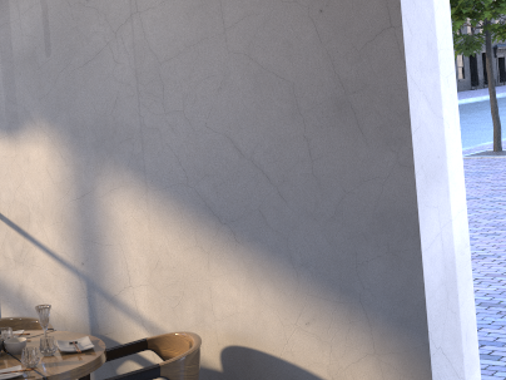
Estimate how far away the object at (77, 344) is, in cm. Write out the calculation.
Edge pixels: (57, 348), (92, 343)
Actual size ≈ 17.7 cm
Apparent size = √((92 - 57)² + (348 - 343)²) = 35 px
Focal length ≈ 1110 px
Distance = focal length · actual size / apparent size = 1110 · 17.7 / 35 = 561.3 cm
